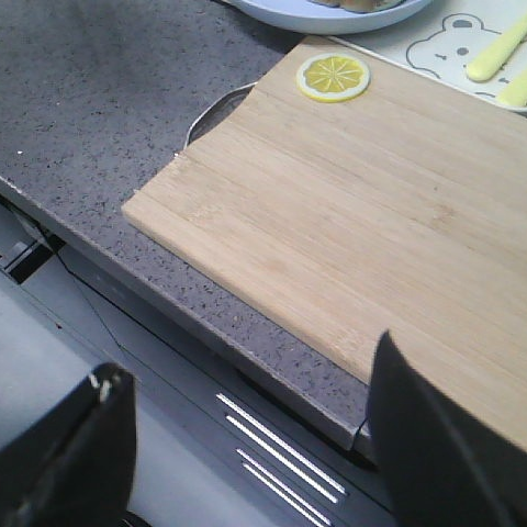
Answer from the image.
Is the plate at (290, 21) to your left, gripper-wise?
no
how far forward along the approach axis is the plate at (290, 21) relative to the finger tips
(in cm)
39.8 centimeters
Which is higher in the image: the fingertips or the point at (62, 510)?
the fingertips
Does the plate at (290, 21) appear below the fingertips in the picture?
no
